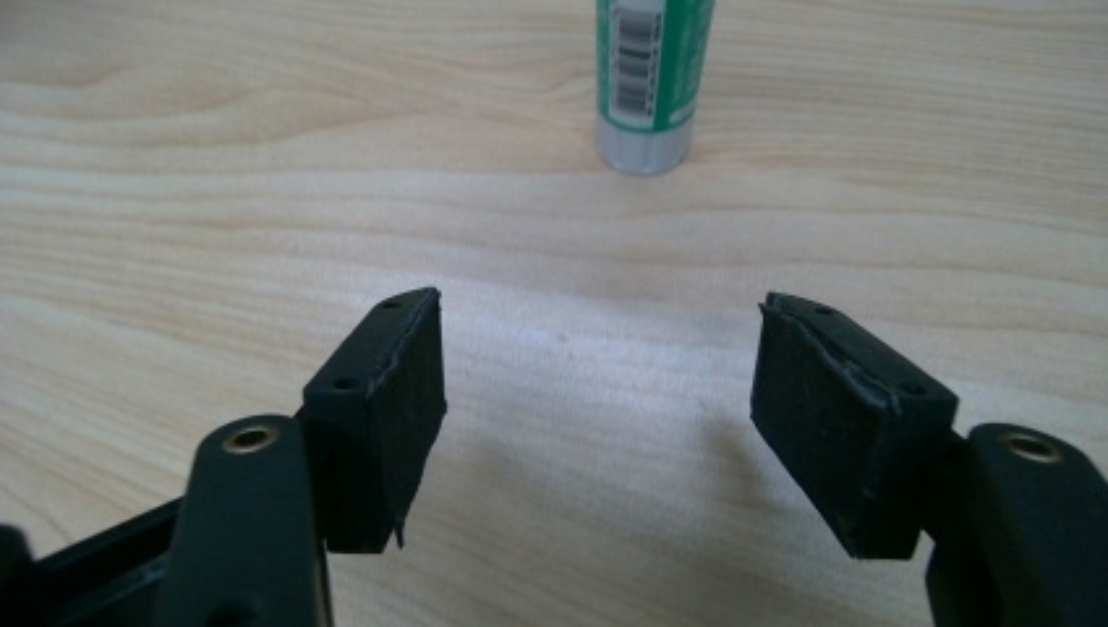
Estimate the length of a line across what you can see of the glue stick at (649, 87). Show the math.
Real span ≈ 2.2 cm
Endpoints: (599, 87), (699, 87)
Span in pixels = 699 - 599 = 100 px
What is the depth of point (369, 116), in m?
0.168
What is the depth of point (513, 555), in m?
0.106
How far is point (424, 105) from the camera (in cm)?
16.8
